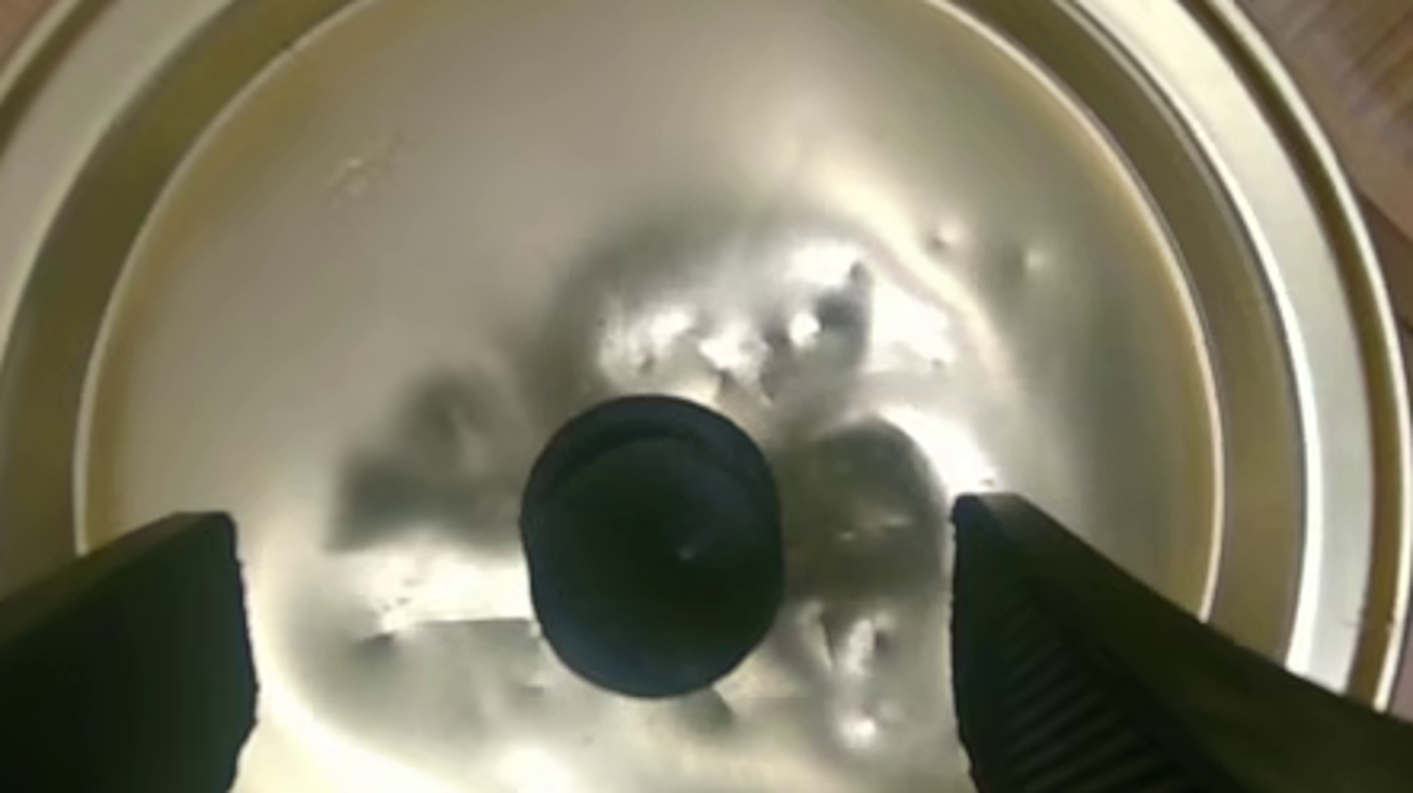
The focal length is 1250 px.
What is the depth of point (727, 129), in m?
0.136
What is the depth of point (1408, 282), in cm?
20.4
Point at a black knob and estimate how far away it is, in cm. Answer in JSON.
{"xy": [647, 545], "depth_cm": 10.7}
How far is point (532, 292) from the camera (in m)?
0.134
